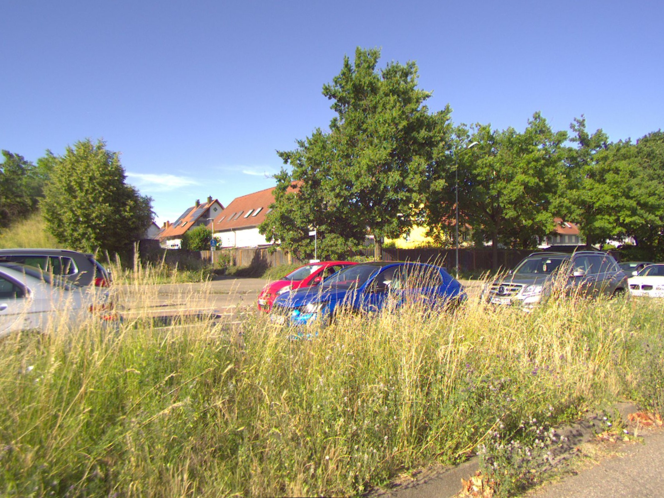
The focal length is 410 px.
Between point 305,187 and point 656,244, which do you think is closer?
point 305,187

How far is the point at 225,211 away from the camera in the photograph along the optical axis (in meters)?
63.2

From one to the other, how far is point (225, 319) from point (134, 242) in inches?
703

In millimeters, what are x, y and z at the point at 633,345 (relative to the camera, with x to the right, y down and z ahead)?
(3297, 1020, 4669)

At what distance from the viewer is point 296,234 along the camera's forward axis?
26.8m

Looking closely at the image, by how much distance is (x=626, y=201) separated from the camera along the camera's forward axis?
33.3 meters

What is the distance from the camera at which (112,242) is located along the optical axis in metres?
23.4

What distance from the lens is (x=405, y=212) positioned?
25863 mm

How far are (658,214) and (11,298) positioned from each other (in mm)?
45095

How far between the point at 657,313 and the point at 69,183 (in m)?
25.5

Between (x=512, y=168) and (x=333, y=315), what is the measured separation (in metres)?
26.7

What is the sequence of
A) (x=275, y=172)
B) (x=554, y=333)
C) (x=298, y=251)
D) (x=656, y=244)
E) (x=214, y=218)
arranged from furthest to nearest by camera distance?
1. (x=214, y=218)
2. (x=656, y=244)
3. (x=298, y=251)
4. (x=275, y=172)
5. (x=554, y=333)

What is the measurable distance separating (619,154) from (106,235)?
41501 mm

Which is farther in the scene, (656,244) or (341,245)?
(656,244)

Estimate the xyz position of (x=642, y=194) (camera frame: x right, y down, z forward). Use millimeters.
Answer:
(24767, -4161, 34183)

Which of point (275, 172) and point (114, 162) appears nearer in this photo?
point (114, 162)

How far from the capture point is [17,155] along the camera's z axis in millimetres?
42980

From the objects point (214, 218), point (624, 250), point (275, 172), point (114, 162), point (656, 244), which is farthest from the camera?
point (214, 218)

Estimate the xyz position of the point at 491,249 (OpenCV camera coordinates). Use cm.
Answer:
(1240, 1, 3273)

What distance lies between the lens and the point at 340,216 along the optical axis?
28.5m

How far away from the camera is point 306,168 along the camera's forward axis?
25.1m

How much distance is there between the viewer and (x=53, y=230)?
68.9 ft

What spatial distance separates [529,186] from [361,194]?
571 inches
